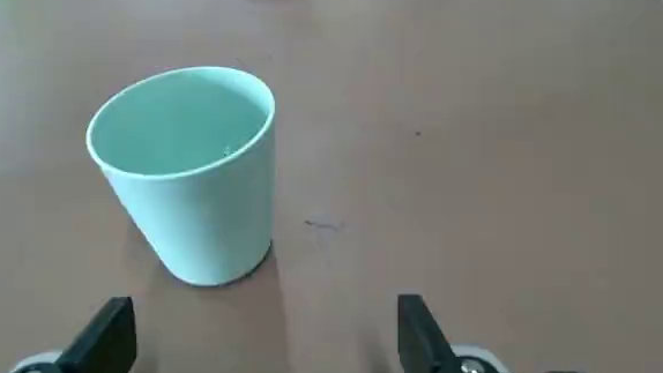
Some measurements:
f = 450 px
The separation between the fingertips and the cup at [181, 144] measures 10 centimeters.
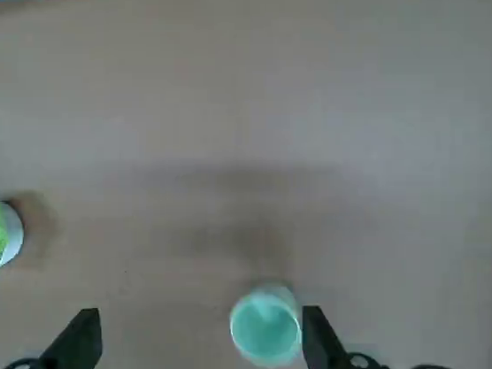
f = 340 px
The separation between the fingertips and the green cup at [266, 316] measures 31 centimeters.
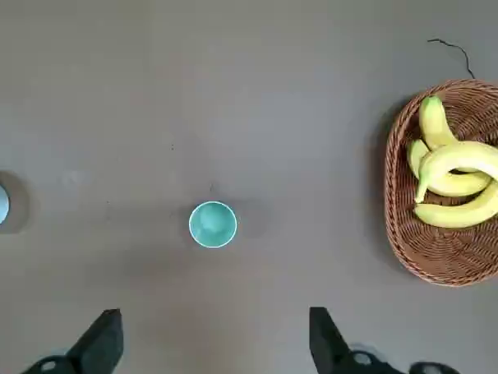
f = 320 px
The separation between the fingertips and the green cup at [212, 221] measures 43 centimeters.
